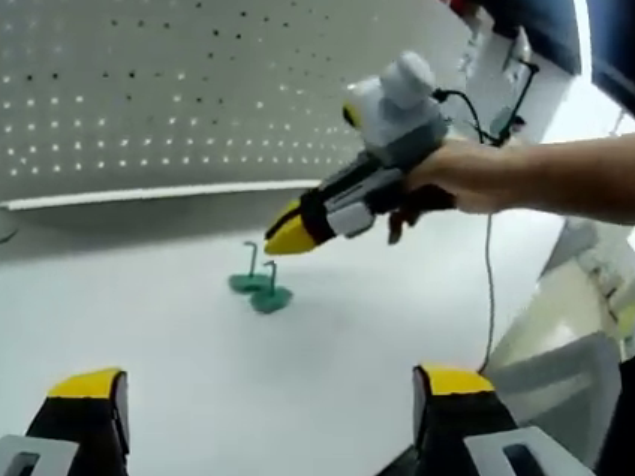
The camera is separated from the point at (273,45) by 30 cm.
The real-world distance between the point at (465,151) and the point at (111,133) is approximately 33 cm.
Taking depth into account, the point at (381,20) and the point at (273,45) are 17 cm apart.
